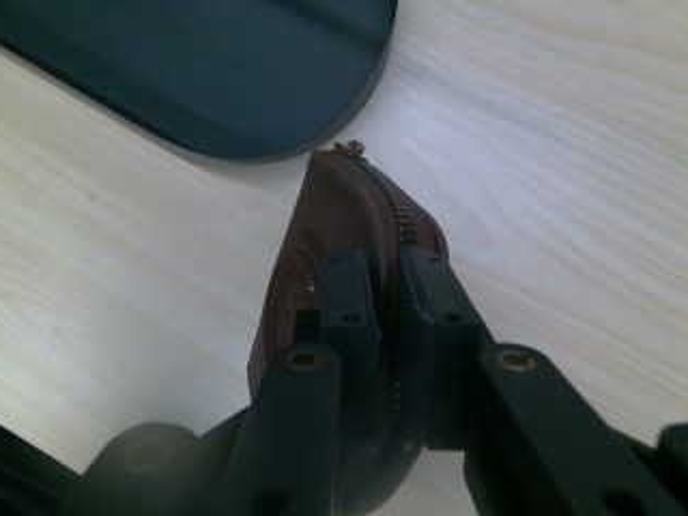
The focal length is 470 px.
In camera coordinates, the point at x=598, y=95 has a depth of 238 mm.
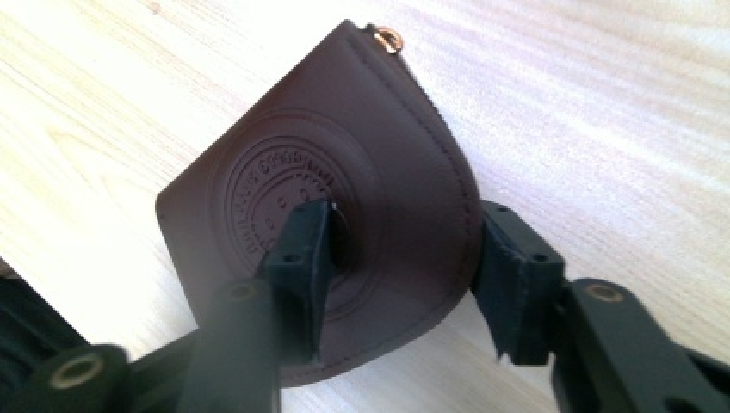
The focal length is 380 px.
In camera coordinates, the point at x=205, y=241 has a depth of 126 mm.
